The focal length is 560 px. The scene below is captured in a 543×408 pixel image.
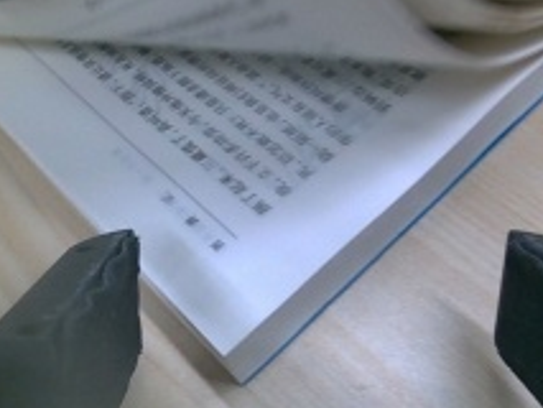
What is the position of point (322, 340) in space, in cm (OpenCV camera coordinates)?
(1.1, 2.9, 11.7)

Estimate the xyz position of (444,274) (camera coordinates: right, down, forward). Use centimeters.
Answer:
(3.9, 1.6, 12.4)

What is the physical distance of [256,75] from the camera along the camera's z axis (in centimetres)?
14.4

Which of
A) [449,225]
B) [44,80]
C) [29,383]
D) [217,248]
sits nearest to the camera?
[29,383]

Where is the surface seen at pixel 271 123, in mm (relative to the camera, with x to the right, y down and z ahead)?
(0, -18, 129)

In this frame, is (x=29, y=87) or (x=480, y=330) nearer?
(x=480, y=330)

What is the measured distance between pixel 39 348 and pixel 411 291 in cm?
8.4

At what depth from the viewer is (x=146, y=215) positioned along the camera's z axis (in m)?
0.112

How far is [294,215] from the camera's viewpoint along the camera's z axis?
0.346 ft

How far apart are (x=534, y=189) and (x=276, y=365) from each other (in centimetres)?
7.5

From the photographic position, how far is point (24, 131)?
0.155 metres

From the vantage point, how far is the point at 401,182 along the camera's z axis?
0.418 ft

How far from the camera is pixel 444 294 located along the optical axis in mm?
121

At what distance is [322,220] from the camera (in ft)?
0.338

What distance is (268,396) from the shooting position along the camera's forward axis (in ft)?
0.366

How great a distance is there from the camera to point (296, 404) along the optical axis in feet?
0.362

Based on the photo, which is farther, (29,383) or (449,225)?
(449,225)

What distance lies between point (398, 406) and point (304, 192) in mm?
47

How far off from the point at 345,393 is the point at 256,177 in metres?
0.048

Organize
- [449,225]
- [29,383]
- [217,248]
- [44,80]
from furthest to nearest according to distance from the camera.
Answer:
[44,80] → [449,225] → [217,248] → [29,383]

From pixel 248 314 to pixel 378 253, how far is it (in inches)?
1.48

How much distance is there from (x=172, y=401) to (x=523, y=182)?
9.7 centimetres
